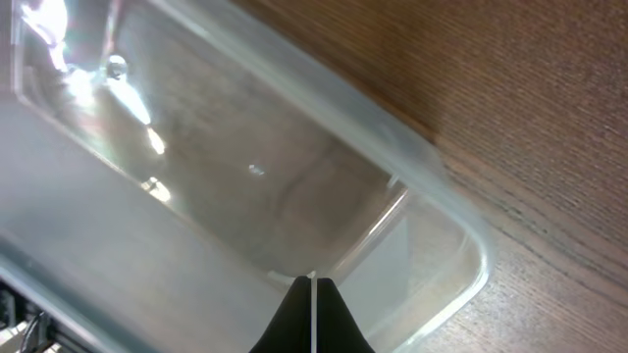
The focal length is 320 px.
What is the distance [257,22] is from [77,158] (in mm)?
204

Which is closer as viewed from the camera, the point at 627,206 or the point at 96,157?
the point at 627,206

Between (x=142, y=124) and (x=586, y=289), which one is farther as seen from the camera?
(x=142, y=124)

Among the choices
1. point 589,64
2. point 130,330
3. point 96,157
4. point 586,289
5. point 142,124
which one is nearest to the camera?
point 589,64

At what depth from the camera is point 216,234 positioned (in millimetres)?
254

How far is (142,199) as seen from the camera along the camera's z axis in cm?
26.5

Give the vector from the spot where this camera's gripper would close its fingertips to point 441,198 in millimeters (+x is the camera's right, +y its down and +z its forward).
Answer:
(78, -21, 95)

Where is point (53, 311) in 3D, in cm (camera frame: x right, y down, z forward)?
(-29.7, 15.7, 36.3)

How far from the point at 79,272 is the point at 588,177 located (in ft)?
1.430

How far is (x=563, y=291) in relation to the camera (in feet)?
0.613

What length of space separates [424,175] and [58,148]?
0.299m

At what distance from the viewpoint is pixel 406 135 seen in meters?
0.182

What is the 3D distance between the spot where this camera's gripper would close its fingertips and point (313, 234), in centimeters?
13.1

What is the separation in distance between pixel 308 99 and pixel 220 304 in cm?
20.2

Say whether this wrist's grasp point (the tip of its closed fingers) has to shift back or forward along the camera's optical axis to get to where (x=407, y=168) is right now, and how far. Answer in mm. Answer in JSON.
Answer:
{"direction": "forward", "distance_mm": 94}

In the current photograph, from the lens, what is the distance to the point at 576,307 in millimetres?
188

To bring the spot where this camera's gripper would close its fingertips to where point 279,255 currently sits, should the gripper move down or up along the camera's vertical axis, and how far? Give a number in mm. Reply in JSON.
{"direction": "down", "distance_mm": 26}

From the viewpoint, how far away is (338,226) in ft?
0.713

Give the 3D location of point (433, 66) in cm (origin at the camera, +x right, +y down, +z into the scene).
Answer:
(6.3, -5.7, 16.5)

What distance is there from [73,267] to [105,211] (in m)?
0.107

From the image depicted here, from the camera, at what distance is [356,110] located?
0.606 ft

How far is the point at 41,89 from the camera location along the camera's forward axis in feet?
0.830

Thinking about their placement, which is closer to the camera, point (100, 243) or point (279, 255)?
point (279, 255)

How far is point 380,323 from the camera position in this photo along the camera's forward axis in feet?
0.781

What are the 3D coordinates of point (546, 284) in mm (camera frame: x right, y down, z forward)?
(140, 65, 189)

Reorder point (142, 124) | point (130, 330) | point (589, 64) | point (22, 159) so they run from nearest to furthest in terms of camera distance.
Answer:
point (589, 64) → point (142, 124) → point (22, 159) → point (130, 330)
